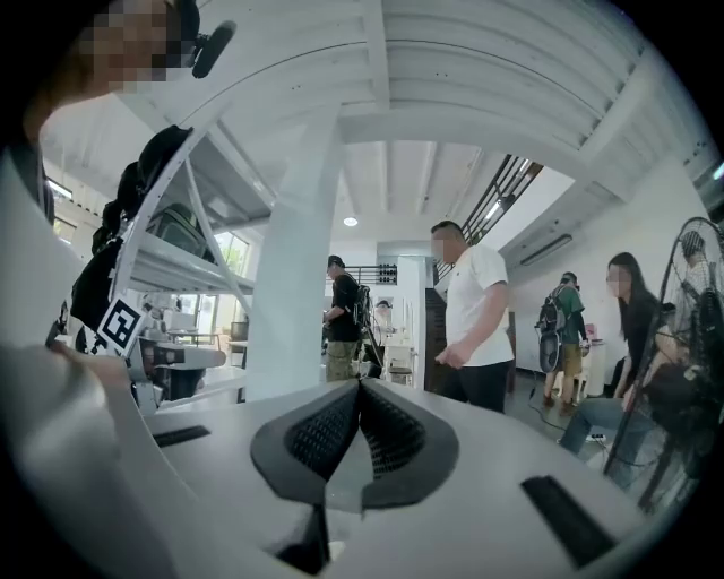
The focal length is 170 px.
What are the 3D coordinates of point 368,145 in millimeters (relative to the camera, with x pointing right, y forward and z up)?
(118, 3918, 4096)

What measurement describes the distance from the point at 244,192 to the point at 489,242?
3.66 meters

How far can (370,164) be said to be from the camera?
457.7 centimetres

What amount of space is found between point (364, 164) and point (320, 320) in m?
5.60

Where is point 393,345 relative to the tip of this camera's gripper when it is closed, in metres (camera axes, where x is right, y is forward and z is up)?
(0.478, 2.535, -0.849)

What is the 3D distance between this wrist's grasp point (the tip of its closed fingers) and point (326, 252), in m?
0.75

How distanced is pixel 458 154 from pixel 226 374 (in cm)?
662.1

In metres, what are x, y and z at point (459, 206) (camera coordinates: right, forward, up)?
(4.007, 6.097, 3.503)

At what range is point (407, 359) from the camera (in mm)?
2566

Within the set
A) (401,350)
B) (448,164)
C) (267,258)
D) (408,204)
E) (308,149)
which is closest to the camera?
(267,258)

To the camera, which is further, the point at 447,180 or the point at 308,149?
the point at 447,180

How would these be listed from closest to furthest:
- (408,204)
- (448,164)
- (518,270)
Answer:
(518,270) → (448,164) → (408,204)

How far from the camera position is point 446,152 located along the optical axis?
395.0 cm

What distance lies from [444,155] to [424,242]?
3.37 metres

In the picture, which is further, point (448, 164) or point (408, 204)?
point (408, 204)

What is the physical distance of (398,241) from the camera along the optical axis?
6.72 metres

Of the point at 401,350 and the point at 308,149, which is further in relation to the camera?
the point at 401,350

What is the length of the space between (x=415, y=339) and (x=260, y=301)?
235.7 centimetres

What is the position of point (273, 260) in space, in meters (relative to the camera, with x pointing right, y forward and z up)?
(-0.356, 0.611, 0.115)

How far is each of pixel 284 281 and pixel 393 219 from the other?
7053mm

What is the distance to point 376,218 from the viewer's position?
6846 millimetres

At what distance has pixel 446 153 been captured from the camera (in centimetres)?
398.9

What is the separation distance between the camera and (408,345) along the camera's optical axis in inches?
106.37

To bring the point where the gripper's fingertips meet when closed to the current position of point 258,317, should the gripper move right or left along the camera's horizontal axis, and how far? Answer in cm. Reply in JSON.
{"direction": "left", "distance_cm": 38.5}

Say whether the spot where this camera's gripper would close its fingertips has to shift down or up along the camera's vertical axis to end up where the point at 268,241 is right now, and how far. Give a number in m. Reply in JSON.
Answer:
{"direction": "up", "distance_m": 0.255}

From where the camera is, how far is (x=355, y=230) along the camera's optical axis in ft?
22.22

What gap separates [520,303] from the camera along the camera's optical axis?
311.7 centimetres
